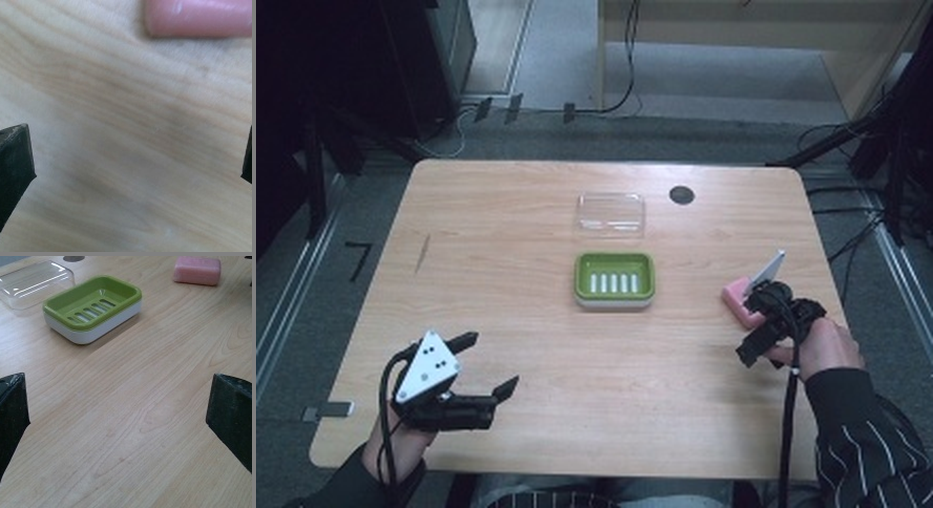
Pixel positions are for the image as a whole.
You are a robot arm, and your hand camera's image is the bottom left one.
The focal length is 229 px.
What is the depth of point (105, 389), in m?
0.259
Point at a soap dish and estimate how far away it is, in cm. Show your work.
Position in the image: (92, 305)
Opposite edges: (52, 328), (138, 289)
Span in pixels = sqrt((138 - 52)^2 + (328 - 289)^2) = 94 px
Physical span ≈ 13.6 cm
Depth = focal length * physical span / span in pixels = 229 * 13.6 / 94 = 33.1 cm
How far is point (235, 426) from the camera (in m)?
0.083
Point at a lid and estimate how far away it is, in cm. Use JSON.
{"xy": [34, 283], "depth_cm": 39.8}
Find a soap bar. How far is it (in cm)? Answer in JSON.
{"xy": [197, 270], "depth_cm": 38.4}
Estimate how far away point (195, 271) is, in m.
0.386
